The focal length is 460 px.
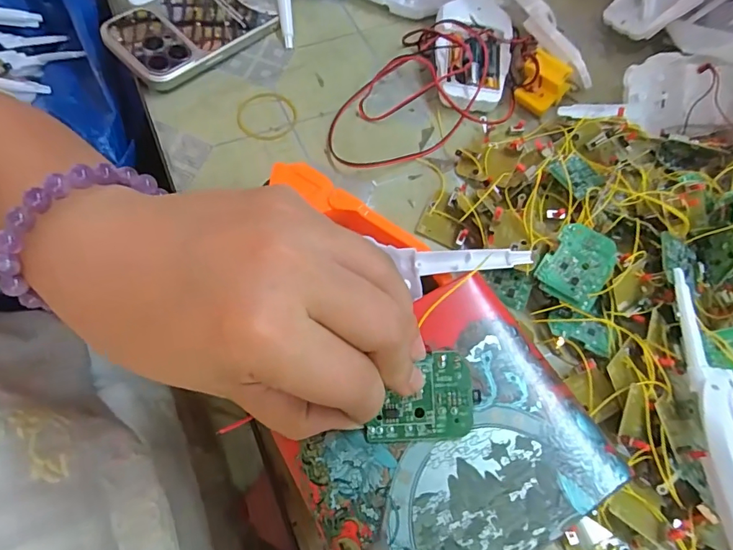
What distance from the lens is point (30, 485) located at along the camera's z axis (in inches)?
7.81

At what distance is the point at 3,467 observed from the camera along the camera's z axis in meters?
0.191

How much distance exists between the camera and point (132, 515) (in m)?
0.249

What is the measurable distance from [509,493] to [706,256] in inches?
9.82

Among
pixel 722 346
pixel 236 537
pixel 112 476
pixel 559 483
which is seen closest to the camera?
pixel 559 483

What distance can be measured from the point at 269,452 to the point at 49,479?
0.338 feet

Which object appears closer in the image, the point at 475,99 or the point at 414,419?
the point at 414,419

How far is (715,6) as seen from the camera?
393 millimetres

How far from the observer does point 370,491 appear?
0.174m

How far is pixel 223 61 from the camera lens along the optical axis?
394mm

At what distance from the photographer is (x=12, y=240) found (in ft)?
0.506

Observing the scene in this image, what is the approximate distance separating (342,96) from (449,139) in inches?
3.80

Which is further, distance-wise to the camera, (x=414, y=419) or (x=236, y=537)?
(x=236, y=537)

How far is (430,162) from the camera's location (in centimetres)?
36.2

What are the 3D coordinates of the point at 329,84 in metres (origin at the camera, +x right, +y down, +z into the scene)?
(-0.031, -0.163, 0.392)

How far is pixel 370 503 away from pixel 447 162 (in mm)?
263

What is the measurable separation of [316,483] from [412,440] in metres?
0.040

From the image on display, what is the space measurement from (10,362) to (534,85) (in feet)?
1.341

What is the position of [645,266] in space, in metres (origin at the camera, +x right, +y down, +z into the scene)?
(0.176, -0.005, 0.289)

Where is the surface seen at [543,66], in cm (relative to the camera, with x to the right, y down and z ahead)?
(13.7, -16.1, 35.5)

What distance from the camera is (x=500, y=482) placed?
0.178 metres

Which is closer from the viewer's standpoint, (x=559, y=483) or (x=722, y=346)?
(x=559, y=483)

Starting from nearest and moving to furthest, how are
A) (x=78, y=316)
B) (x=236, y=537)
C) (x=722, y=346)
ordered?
(x=78, y=316) < (x=722, y=346) < (x=236, y=537)
